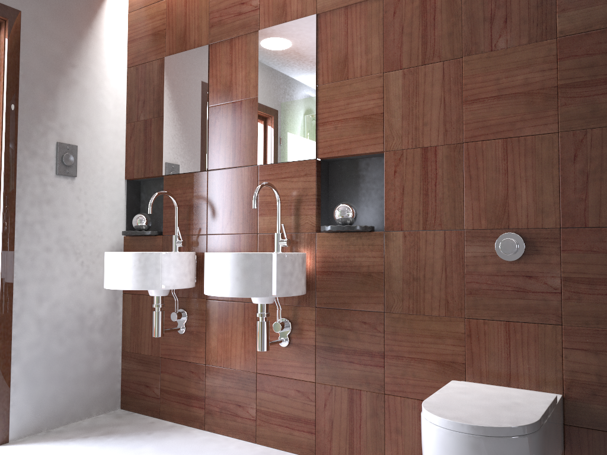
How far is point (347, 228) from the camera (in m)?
2.16
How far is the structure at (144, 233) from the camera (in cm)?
285.3
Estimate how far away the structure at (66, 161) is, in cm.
264.9
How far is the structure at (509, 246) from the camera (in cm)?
179.9
